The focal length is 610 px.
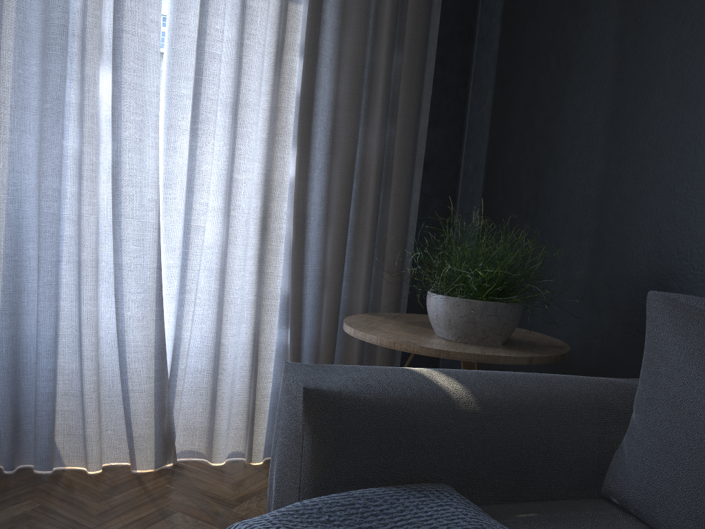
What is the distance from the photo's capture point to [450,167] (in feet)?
8.14

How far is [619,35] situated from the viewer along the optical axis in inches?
65.0

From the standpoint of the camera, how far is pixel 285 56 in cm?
204

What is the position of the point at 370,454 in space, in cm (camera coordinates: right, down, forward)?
(3, 30, 102)

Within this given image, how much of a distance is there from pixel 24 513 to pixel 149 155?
1102 millimetres

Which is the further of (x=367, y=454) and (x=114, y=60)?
(x=114, y=60)

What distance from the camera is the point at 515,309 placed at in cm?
145

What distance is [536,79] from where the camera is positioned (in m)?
2.02

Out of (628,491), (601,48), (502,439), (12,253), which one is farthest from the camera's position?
(12,253)

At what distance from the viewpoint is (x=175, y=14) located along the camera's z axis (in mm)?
1962

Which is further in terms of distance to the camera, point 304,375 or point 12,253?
point 12,253

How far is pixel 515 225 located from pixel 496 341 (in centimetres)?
73

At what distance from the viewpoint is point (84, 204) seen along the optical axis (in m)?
1.87

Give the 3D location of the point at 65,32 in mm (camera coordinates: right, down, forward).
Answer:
(-861, -725, 1832)

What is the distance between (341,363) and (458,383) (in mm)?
1142

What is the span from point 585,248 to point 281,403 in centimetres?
104

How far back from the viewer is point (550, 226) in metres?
1.89

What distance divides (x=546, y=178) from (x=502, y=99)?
457 mm

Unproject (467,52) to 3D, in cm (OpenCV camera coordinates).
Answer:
(46, -89, 245)

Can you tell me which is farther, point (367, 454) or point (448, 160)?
point (448, 160)

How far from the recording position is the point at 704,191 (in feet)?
4.43

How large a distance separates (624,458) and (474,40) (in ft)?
6.22

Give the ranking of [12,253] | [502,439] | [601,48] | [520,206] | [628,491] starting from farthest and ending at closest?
1. [520,206]
2. [12,253]
3. [601,48]
4. [502,439]
5. [628,491]
